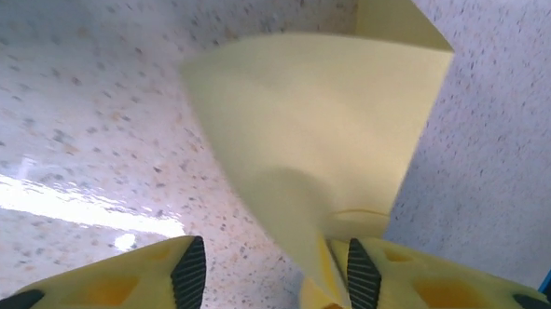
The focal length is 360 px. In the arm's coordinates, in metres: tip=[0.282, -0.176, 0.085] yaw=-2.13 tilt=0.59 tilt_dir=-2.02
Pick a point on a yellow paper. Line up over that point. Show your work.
Yellow paper: pixel (313, 117)
Going straight down, the gripper lands at: (177, 142)
Offset right in the picture: about 0.041 m
Offset up in the picture: about 0.015 m
Picture right, in the arm's axes = (cos(yaw), sin(yaw)) = (cos(-2.13), sin(-2.13)) = (-0.531, -0.848)
Picture up, in the arm's axes = (-sin(yaw), cos(yaw)) = (0.848, -0.531)
Move = offset right * picture right + offset up * picture up = 0.041 * (-0.531, -0.848) + 0.015 * (0.848, -0.531) = (-0.009, -0.043) m
Goal = tip + move = (0.282, -0.176) + (-0.009, -0.043) = (0.273, -0.219) m
Distance to move = sqrt((-0.009)^2 + (-0.043)^2) = 0.044 m
Lined up to begin with (within 0.02 m)? 0.044 >= 0.02, so no
